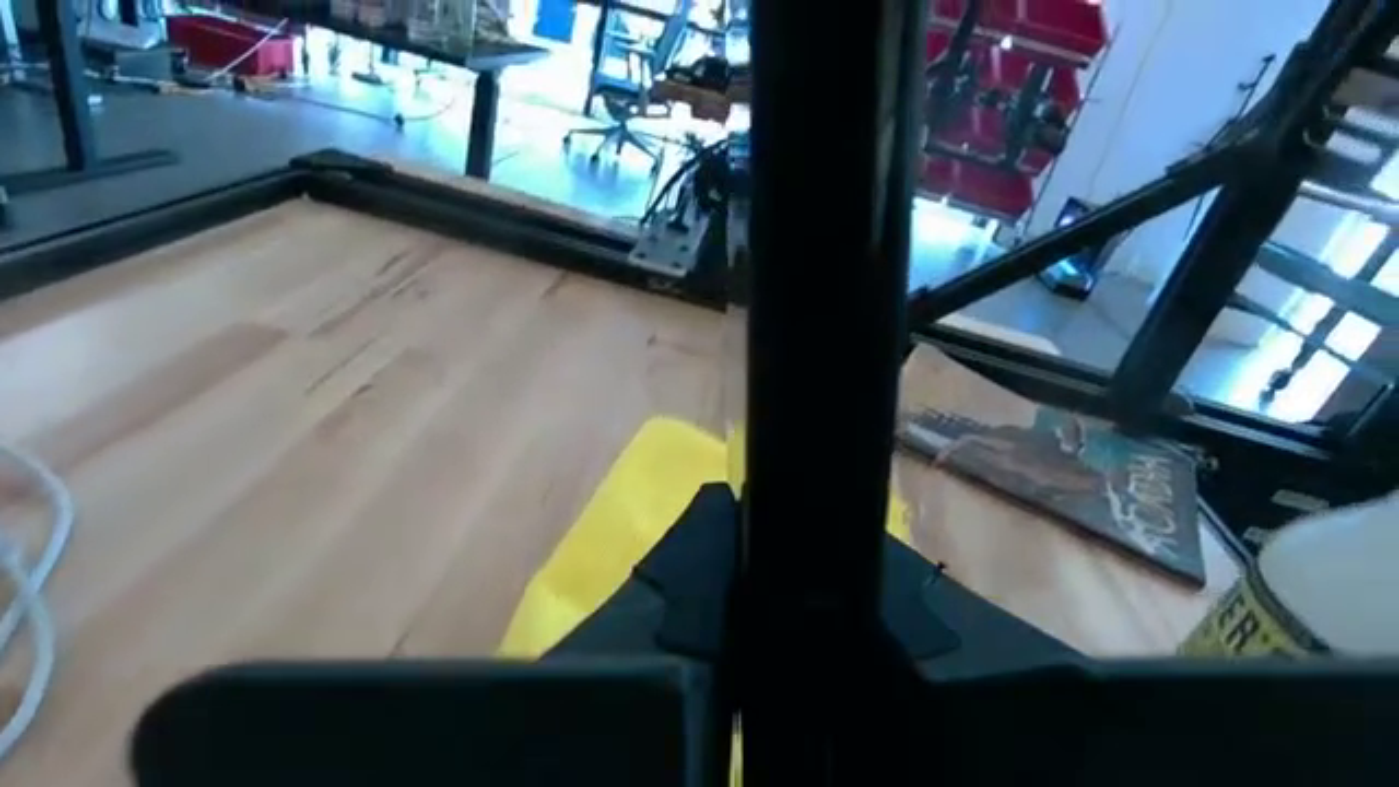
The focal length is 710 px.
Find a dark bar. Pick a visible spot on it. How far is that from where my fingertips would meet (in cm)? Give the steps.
Where the fingertips would meet: at (770, 523), depth ≈ 11.0 cm
Dark bar: at (833, 178), depth ≈ 5.0 cm
Forward = object depth - fingertip depth = 5.0 - 11.0 = -6.0 cm
Right of the fingertips ≈ -0.1 cm
Down from the fingertips ≈ -3.5 cm
Straight-line distance = sqrt(forward^2 + right^2 + down^2) = sqrt((-6.0)^2 + (-0.1)^2 + (-3.5)^2) = 6.9 cm
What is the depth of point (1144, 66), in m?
3.289
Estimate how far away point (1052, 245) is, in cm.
55.4
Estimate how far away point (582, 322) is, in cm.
52.1
